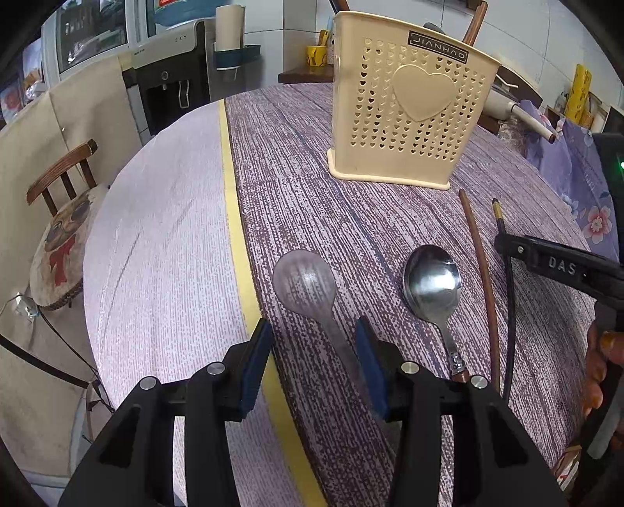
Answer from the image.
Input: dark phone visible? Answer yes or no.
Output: no
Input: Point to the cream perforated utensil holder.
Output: [410, 113]
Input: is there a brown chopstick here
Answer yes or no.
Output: yes
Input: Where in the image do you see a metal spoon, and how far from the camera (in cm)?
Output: [433, 282], 12.7cm
